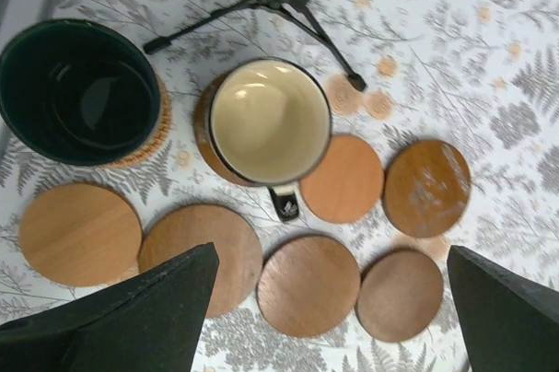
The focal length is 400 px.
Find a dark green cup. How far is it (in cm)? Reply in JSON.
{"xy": [72, 88], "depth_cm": 30.6}
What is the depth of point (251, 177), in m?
0.278
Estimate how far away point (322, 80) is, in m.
0.383
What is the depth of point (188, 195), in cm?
36.0
